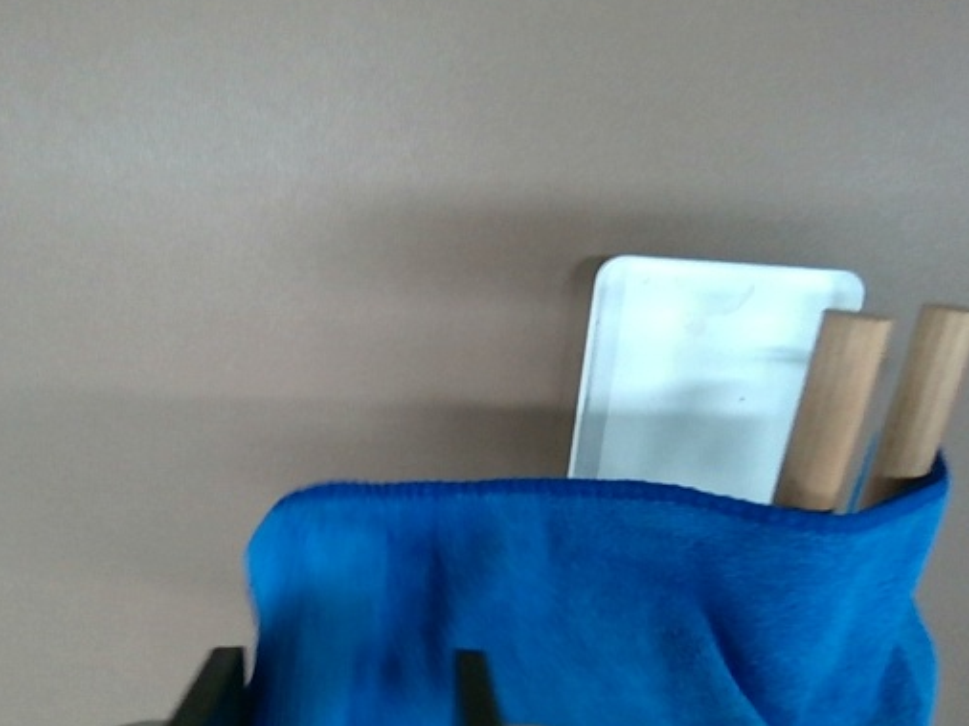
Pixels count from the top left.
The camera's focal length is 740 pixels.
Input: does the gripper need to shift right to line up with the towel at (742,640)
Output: yes
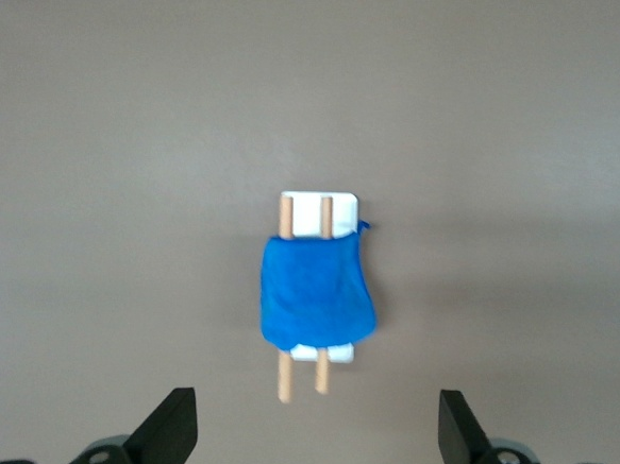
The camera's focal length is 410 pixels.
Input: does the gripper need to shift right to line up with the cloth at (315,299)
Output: no
